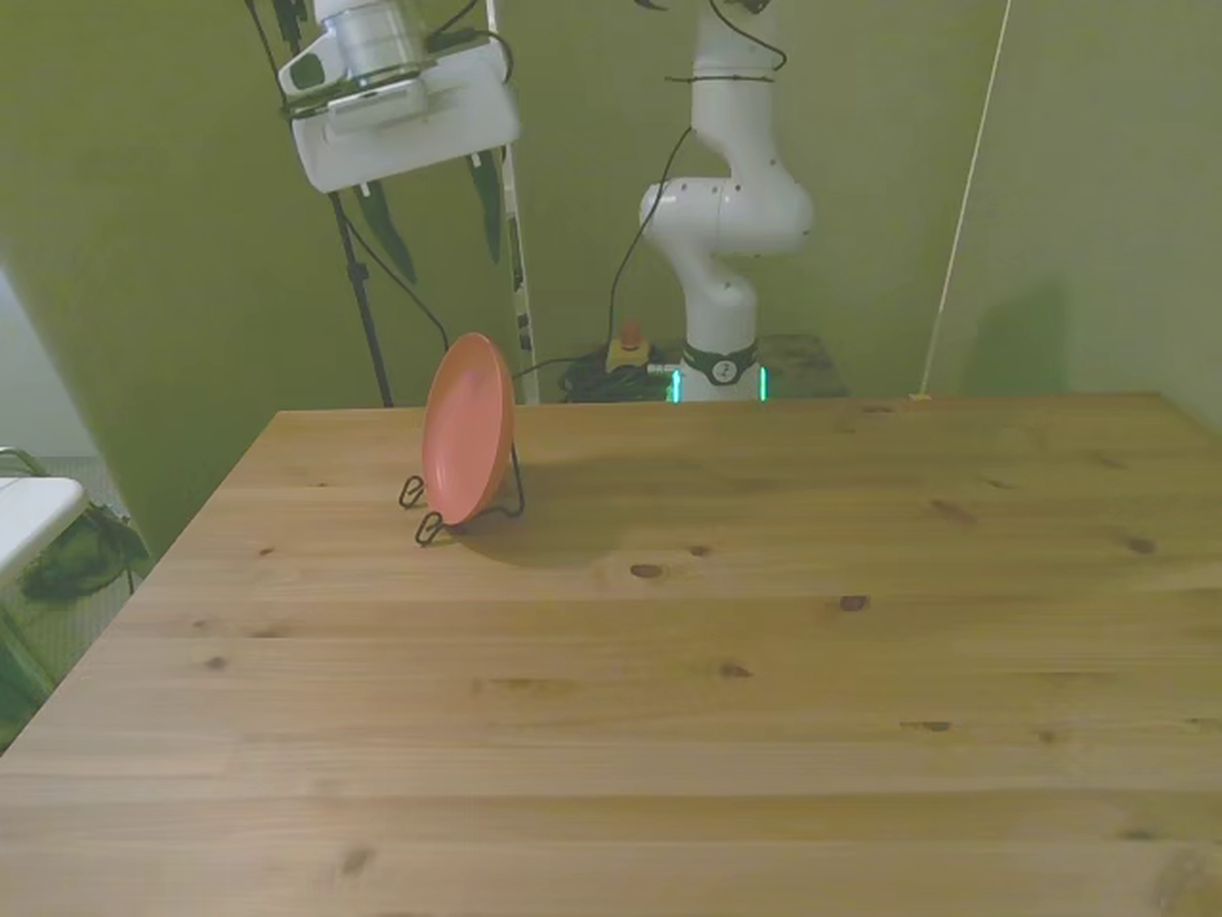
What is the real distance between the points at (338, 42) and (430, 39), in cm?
7.6
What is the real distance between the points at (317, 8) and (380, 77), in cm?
6.7
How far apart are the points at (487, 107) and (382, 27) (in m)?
0.099
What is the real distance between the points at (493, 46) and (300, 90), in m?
0.169
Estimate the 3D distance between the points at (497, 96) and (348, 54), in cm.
12.3
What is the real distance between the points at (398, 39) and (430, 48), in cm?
3.4
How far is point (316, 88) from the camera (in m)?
0.630
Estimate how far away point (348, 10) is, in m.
0.588
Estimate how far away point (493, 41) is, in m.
0.629
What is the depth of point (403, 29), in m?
0.605
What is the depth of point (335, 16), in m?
0.592
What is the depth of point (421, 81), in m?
0.633
